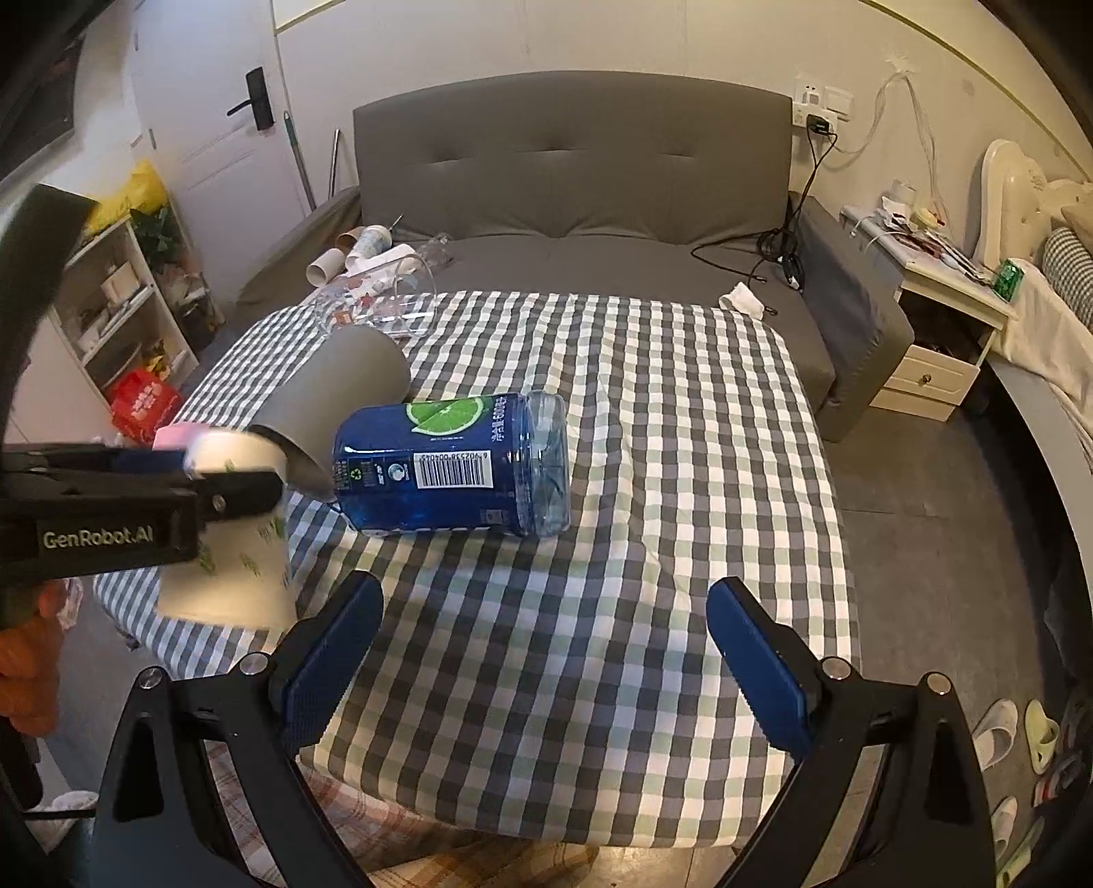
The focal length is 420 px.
I need the width of the blue bottle.
roughly 58 mm

distance from camera to the blue bottle?
roughly 173 mm

Estimate how far the plaid cloth @ <540, 688> lies from the blue bottle @ <487, 460> in the physical scene.
roughly 103 mm

